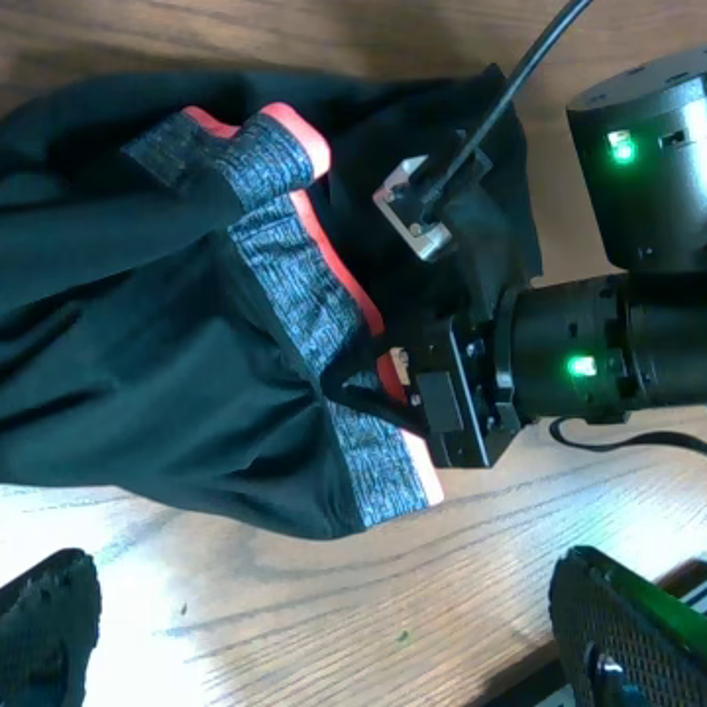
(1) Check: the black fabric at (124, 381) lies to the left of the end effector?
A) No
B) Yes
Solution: B
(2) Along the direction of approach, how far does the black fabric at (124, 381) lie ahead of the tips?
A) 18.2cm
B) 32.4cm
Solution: A
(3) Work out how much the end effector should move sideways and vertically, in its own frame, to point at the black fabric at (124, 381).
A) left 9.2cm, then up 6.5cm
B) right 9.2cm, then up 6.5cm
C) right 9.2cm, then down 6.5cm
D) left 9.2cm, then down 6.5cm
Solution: D
